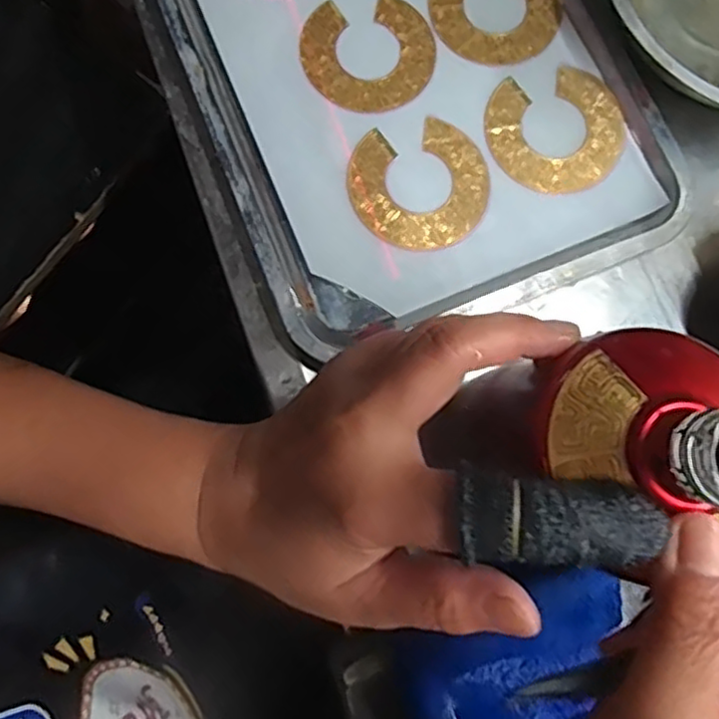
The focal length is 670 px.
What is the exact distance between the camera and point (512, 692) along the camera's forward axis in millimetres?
342

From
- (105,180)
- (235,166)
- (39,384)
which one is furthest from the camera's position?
(105,180)

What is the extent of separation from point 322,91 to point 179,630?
1.007 feet

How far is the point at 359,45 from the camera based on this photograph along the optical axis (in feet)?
1.304

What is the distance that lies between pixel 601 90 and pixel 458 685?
1.124 feet

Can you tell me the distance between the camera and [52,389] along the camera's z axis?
0.288m

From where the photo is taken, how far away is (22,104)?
527 millimetres

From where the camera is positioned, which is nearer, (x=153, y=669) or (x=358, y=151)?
(x=153, y=669)

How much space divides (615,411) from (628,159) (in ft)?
0.816

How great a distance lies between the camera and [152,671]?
1.032 ft

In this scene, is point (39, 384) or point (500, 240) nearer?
point (39, 384)

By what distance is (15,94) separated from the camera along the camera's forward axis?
0.524m

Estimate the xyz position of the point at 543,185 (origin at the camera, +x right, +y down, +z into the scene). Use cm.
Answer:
(11.2, -10.8, 39.9)

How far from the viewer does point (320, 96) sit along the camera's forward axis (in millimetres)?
392

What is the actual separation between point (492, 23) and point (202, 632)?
39.2 centimetres

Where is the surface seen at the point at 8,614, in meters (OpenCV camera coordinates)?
(-0.129, 0.091, 0.257)

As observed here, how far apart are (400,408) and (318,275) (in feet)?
0.588

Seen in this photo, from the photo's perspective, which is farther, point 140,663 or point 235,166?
point 235,166

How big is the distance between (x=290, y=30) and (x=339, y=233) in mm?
137

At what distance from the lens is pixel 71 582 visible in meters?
0.300

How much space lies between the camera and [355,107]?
0.394 m

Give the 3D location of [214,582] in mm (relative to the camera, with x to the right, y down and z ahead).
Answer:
(-80, 119, 387)

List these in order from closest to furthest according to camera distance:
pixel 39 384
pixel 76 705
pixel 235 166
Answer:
pixel 76 705, pixel 39 384, pixel 235 166
